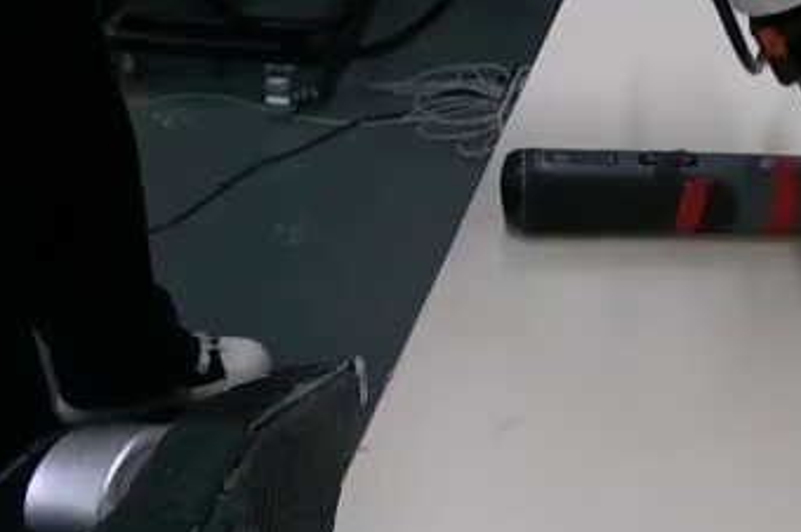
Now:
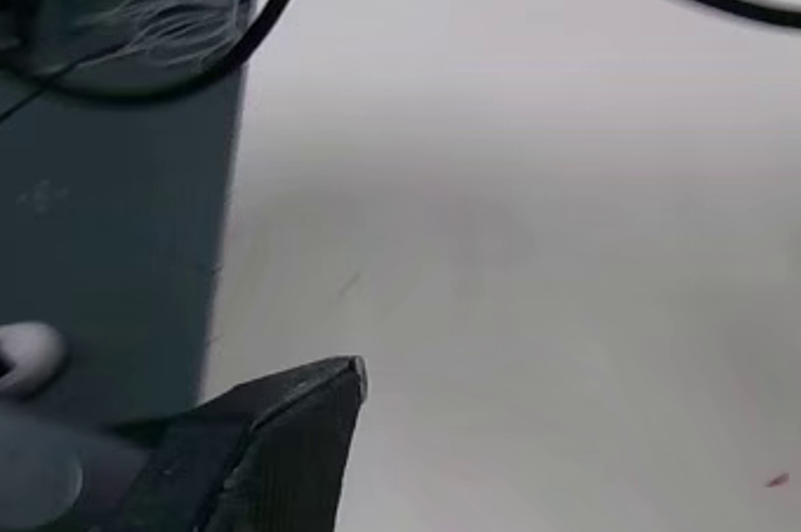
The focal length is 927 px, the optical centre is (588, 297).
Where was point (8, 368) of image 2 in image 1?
[221, 376]
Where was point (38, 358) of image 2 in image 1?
[246, 374]
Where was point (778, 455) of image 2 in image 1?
out of view
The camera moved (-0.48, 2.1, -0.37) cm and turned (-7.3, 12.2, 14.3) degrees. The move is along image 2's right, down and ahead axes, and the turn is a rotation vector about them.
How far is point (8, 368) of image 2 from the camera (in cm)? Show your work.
Match in image 1: (221, 376)
Lens distortion: too large to triangulate
Estimated depth ~ 108.2 cm
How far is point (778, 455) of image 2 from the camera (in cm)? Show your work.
Match in image 1: out of view, so can't triangulate
Estimated depth ~ 26.5 cm
